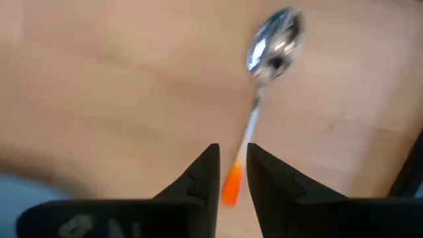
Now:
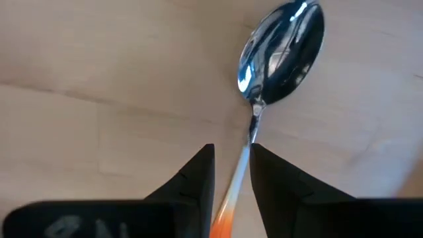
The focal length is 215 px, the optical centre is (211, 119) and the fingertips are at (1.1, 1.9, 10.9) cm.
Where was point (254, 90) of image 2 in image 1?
[258, 74]
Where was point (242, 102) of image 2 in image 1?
[250, 81]
